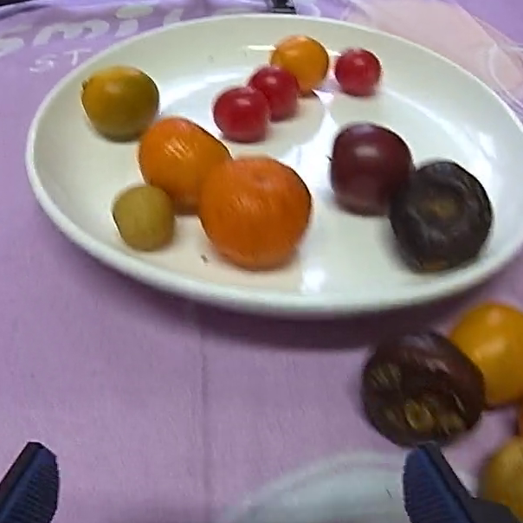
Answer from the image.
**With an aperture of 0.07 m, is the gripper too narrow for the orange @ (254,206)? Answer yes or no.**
No.

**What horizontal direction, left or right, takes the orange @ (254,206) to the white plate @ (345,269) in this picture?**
Right.

